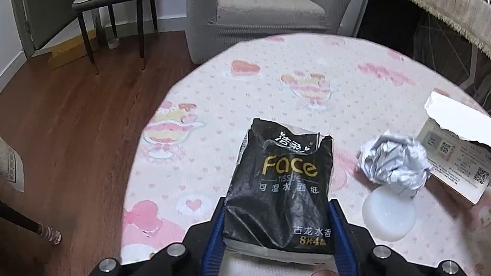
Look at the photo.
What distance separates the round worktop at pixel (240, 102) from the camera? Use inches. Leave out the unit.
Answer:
8.1
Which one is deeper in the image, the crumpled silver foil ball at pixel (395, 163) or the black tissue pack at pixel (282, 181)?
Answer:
crumpled silver foil ball
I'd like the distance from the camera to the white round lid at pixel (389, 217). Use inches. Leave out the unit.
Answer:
5.6
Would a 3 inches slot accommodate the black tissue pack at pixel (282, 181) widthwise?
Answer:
yes
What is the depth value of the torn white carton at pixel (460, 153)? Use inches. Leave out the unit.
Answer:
5.9
